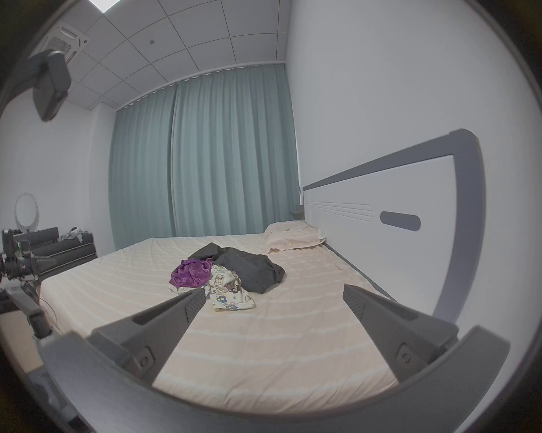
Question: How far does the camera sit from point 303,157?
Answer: 1.458 m

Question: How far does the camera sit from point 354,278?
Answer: 0.523 m

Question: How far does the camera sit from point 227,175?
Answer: 1.787 m

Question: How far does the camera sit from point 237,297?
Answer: 0.487 m

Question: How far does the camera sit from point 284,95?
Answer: 1.682 m

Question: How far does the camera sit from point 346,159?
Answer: 0.617 m

